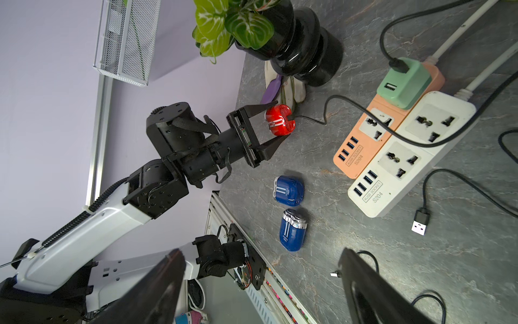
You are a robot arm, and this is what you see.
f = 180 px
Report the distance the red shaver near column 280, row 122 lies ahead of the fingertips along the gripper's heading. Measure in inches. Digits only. 10.4
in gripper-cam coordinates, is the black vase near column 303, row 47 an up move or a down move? up
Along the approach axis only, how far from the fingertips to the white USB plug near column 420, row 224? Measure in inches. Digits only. 4.1
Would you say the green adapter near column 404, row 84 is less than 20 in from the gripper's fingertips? Yes.
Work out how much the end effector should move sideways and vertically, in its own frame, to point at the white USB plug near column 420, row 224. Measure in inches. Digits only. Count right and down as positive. 7.7, 3.2
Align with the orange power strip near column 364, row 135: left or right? right
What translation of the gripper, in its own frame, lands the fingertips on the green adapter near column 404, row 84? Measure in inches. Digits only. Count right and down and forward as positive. 6.0, -2.6, 5.7
